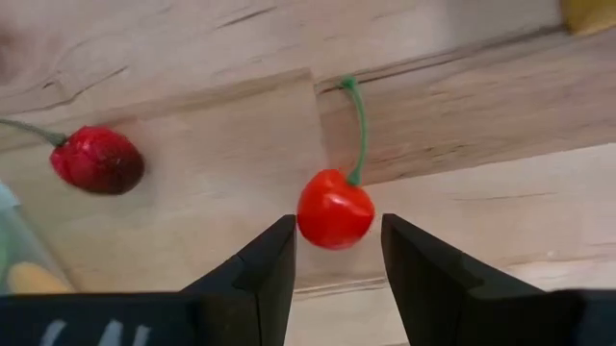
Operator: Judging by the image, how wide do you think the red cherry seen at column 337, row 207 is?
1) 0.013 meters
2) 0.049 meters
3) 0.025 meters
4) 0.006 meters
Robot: 3) 0.025 meters
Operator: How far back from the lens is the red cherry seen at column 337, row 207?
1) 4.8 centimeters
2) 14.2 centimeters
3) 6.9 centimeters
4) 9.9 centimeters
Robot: 4) 9.9 centimeters
